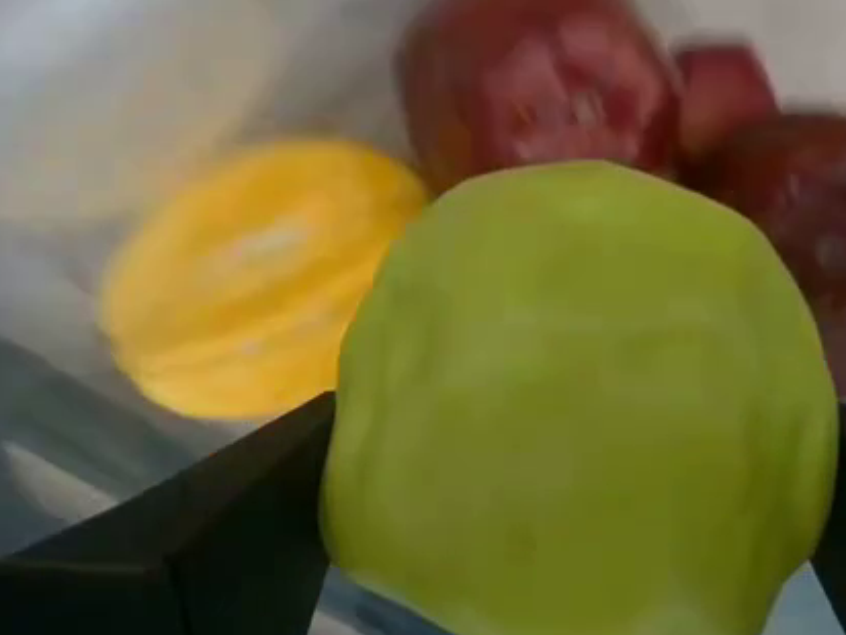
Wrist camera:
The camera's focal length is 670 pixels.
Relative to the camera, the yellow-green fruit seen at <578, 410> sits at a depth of 0.076 m.
